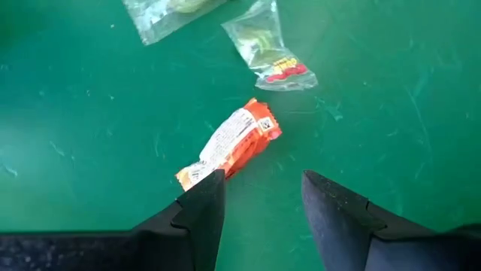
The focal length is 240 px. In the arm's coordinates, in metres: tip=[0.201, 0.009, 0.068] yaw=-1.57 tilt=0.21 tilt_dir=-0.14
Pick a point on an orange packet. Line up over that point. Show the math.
Orange packet: pixel (244, 134)
Where the gripper would land: (255, 153)
Error right in the picture ≈ -0.007 m
Error up in the picture ≈ 0.013 m
Picture right, in the arm's axes = (cos(yaw), sin(yaw)) = (cos(-1.57), sin(-1.57)) = (0.001, -1.000)
Picture up, in the arm's axes = (-sin(yaw), cos(yaw)) = (1.000, 0.001)
Move = error right × picture right + error up × picture up = -0.007 × (0.001, -1.000) + 0.013 × (1.000, 0.001) = (0.013, 0.007) m
Goal = tip + move = (0.201, 0.009) + (0.013, 0.007) = (0.214, 0.016) m
Distance to move = √(0.013² + 0.007²) = 0.015 m
Already lined up (within 0.02 m)? 0.015 < 0.02, so yes
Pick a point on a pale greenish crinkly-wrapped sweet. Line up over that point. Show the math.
Pale greenish crinkly-wrapped sweet: pixel (159, 16)
Where the gripper would land: (255, 153)
Error right in the picture ≈ -0.064 m
Error up in the picture ≈ 0.092 m
Picture right, in the arm's axes = (cos(yaw), sin(yaw)) = (cos(-1.57), sin(-1.57)) = (0.001, -1.000)
Picture up, in the arm's axes = (-sin(yaw), cos(yaw)) = (1.000, 0.001)
Move = error right × picture right + error up × picture up = -0.064 × (0.001, -1.000) + 0.092 × (1.000, 0.001) = (0.092, 0.064) m
Goal = tip + move = (0.201, 0.009) + (0.092, 0.064) = (0.293, 0.073) m
Distance to move = √(0.092² + 0.064²) = 0.112 m
Already lined up (within 0.02 m)? 0.112 ≥ 0.02, so no
